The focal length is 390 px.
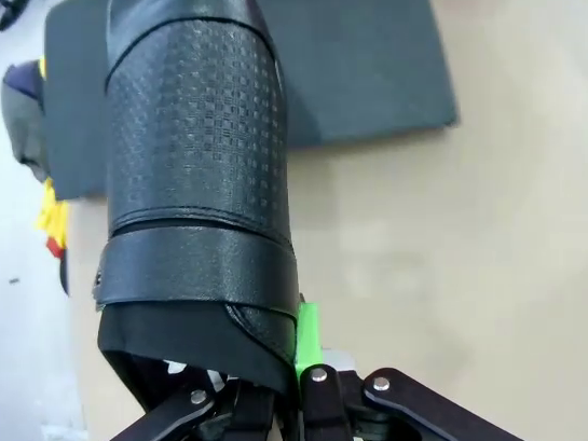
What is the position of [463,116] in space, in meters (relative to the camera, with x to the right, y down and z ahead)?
(0.180, -0.110, 0.380)

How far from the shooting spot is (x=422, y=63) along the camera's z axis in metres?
0.322

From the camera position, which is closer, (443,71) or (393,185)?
(443,71)

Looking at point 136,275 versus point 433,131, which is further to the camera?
point 433,131

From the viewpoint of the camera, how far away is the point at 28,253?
1.558 metres

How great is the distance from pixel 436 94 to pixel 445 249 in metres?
0.149

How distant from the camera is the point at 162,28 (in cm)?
11.8

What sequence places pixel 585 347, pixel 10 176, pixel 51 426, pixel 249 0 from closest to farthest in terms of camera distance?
pixel 249 0 < pixel 585 347 < pixel 51 426 < pixel 10 176

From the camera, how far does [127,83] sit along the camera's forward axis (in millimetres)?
120

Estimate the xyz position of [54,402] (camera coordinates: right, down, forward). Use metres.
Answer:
(-1.082, 0.826, 1.406)

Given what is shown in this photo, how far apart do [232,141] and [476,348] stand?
335 mm

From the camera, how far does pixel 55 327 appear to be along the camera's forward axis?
1460 mm

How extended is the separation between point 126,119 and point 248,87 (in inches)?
1.64

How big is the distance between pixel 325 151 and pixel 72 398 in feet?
5.339

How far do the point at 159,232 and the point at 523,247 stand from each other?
0.362 metres

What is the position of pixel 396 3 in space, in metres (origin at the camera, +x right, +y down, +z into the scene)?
(0.096, -0.202, 0.319)

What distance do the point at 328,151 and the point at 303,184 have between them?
0.044m

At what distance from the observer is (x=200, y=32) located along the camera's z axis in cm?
11.8

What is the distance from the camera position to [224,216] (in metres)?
0.111

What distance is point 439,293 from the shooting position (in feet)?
1.179

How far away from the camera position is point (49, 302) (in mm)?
1488

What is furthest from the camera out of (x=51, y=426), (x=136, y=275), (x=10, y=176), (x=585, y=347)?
(x=10, y=176)

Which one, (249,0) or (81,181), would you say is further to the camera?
(81,181)
